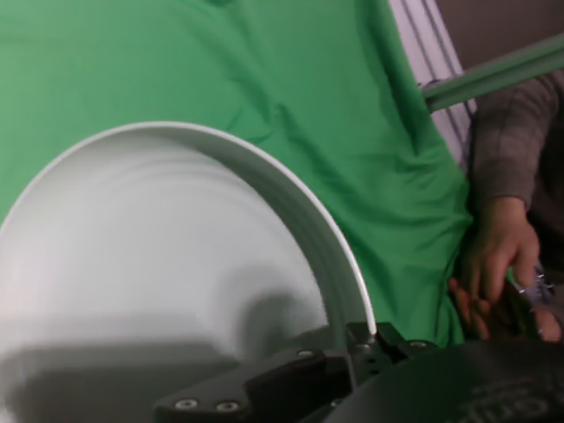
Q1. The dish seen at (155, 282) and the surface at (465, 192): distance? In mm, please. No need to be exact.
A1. 651

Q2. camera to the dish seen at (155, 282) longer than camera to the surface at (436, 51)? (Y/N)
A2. N.

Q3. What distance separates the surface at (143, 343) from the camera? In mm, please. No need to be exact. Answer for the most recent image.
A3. 211

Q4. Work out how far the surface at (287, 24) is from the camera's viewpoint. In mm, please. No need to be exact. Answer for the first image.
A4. 617

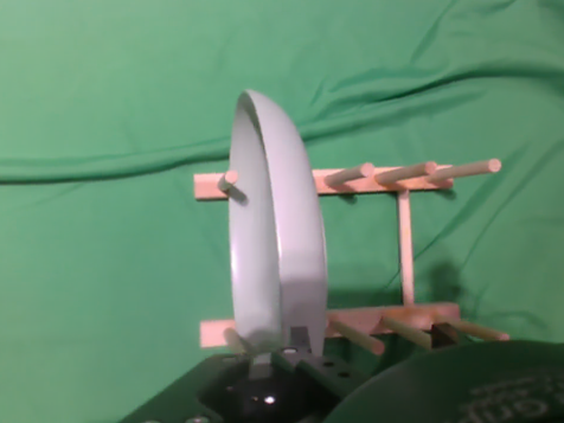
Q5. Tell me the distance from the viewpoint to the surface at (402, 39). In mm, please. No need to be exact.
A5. 451

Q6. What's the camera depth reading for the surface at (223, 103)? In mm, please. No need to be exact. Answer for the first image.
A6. 555

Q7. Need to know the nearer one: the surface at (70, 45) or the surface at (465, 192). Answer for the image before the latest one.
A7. surface at (70, 45)

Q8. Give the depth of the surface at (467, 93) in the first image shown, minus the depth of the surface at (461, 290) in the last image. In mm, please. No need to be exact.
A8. 183

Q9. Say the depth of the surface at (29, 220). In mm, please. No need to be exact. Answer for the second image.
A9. 395

